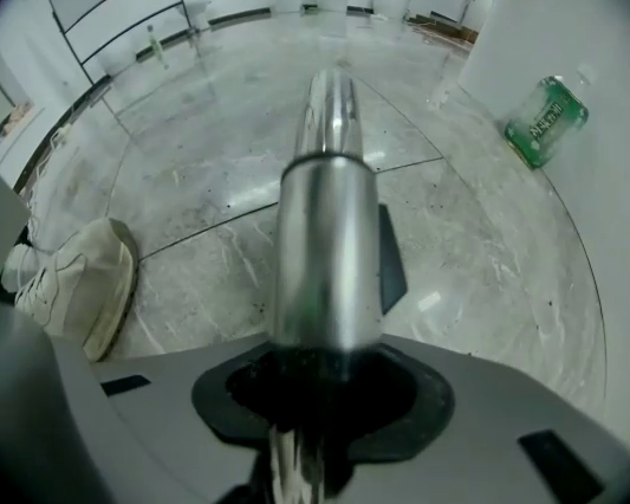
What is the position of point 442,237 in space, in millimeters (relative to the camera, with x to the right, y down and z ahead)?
(112, -12, 136)

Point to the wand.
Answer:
(323, 232)

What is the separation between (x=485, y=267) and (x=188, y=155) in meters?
0.33

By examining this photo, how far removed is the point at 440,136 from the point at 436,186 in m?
0.09

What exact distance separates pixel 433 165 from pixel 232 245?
212mm

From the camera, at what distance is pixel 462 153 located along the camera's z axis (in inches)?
6.32

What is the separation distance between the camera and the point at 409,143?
0.539 ft

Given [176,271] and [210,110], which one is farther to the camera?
[210,110]

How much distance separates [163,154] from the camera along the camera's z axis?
0.549 ft

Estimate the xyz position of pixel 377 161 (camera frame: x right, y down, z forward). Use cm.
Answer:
(6.1, -8.9, 15.7)

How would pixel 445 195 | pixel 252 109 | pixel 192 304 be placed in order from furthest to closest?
pixel 252 109, pixel 445 195, pixel 192 304

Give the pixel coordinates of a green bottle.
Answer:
(545,120)

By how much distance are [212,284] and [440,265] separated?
18.0 cm

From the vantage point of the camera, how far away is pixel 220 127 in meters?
0.18

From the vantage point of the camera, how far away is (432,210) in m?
0.14

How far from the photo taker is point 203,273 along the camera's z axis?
12.4 centimetres

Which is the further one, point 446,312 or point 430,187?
point 430,187

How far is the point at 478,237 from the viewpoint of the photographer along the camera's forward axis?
0.14m

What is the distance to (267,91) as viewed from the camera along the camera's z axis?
0.665 ft
